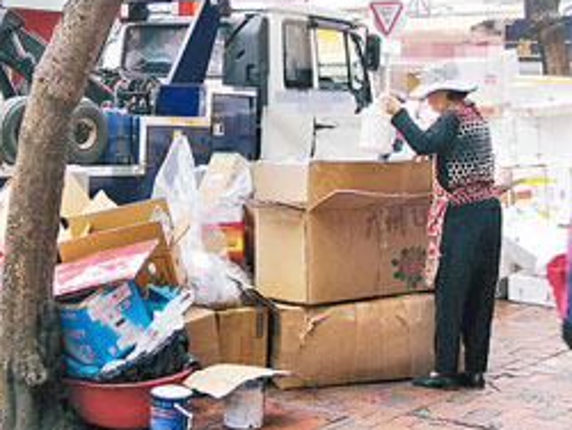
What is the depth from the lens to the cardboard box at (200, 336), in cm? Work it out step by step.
Edge pixels: (198, 306), (205, 367)
Physical size across the line of sight ~ 30.5 cm
Apparent size = sqrt((205 - 198)**2 + (367 - 306)**2) = 61 px
Focal length ~ 1070 px
Distance from the camera = focal length * physical size / apparent size = 1070 * 30.5 / 61 = 535.0 cm
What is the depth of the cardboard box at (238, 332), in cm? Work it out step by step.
Edge pixels: (242, 306), (242, 364)
Physical size across the line of sight ~ 30.4 cm
Apparent size = 364 - 306 = 58 px
Distance from the camera = focal length * physical size / apparent size = 1070 * 30.4 / 58 = 560.8 cm
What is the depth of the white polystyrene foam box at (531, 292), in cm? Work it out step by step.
Edge pixels: (507, 289), (554, 296)
Physical size across the line of sight ~ 37.2 cm
Apparent size = sqrt((554 - 507)**2 + (296 - 289)**2) = 48 px
Distance from the camera = focal length * physical size / apparent size = 1070 * 37.2 / 48 = 829.2 cm
